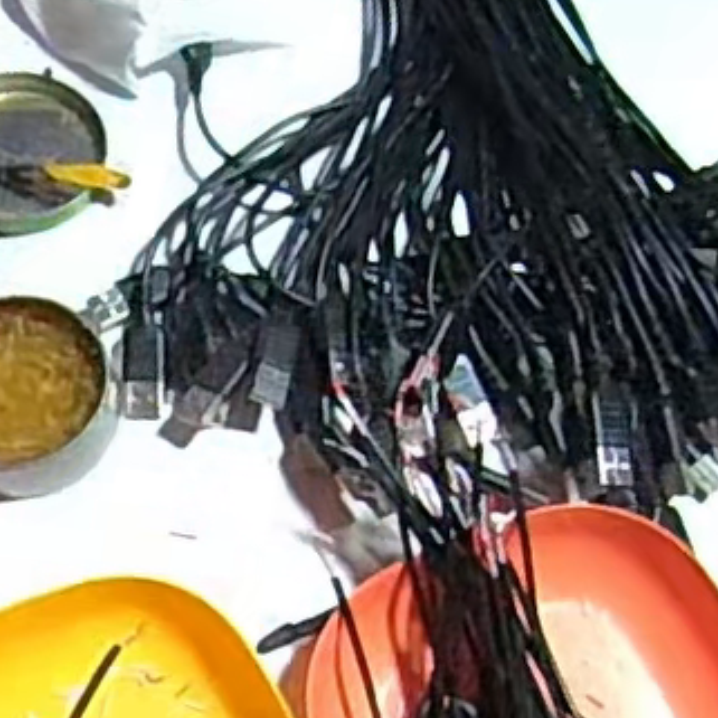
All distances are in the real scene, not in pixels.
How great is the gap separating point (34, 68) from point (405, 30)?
14.8 centimetres

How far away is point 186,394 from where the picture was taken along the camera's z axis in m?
0.437

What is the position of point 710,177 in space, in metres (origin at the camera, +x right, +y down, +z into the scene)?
(0.130, -0.066, 0.475)

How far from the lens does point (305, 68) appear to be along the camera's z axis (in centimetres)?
51.5

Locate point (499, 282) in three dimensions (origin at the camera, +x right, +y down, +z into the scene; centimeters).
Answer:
(4.9, -2.6, 43.9)

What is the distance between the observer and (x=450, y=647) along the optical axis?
389 millimetres

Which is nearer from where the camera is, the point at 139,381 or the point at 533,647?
the point at 533,647

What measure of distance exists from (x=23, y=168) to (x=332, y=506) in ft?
0.582

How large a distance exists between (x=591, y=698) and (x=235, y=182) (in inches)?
8.90

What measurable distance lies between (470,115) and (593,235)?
0.071 metres

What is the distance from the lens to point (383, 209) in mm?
462

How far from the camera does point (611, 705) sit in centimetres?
40.1

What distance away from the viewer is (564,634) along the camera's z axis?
0.408 meters

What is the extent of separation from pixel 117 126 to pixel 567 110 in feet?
0.560

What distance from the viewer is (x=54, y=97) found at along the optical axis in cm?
50.1

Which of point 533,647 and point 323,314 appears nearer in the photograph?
point 533,647

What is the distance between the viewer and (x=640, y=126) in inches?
18.71

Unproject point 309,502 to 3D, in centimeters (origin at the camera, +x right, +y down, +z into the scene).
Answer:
(-1.7, 5.0, 43.3)

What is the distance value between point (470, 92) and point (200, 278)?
0.121m

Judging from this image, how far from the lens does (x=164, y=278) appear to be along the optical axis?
0.462 m
